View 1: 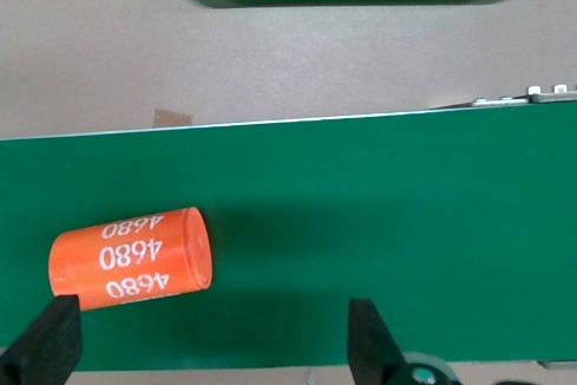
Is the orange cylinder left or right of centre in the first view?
left
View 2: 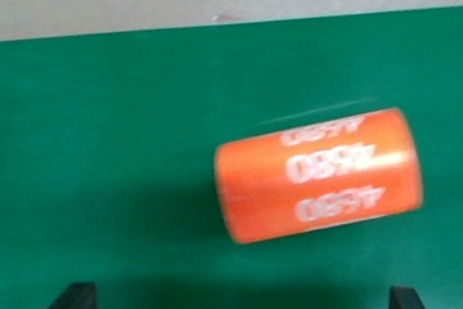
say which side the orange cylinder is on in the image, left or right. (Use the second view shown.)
right
